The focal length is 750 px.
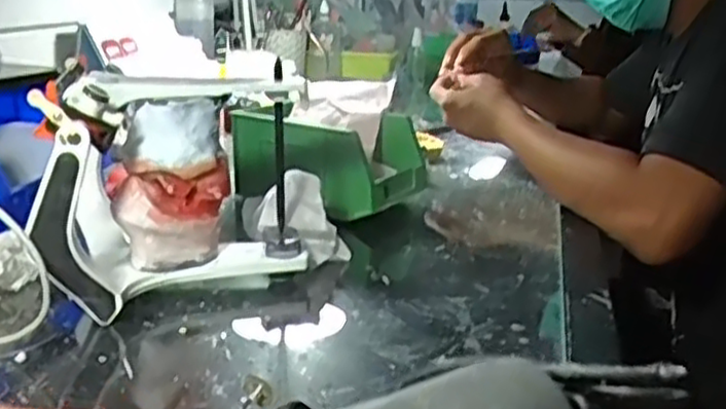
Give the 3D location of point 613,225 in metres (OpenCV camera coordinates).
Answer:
(0.226, 0.019, 0.678)

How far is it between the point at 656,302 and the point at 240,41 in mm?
963

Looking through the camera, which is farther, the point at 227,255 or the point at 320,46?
the point at 320,46

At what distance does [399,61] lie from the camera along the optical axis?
1650 mm

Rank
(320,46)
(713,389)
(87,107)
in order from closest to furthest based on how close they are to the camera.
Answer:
(87,107), (713,389), (320,46)

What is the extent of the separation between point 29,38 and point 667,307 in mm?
844

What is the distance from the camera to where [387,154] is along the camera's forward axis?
0.76 metres

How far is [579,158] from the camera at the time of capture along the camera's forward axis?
0.71m

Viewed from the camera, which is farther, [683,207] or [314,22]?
[314,22]

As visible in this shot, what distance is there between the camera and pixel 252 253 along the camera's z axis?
0.55 metres

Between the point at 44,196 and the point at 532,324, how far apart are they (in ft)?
1.02

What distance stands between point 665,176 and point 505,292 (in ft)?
0.67

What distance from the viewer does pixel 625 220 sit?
2.178ft

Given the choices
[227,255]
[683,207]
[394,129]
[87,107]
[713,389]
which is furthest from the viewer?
[713,389]

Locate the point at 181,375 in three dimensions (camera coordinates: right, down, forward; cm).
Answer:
(-12.4, 11.7, 51.3)

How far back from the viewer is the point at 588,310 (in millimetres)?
529

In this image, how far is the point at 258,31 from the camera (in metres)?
1.49

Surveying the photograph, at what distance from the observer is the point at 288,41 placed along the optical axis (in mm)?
1493

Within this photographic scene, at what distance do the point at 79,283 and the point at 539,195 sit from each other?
0.51 m

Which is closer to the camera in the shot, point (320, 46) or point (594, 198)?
point (594, 198)

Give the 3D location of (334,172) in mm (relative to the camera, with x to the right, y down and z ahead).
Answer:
(-26, -30, 697)

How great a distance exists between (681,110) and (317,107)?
362mm

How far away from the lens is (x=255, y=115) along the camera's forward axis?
71.9cm
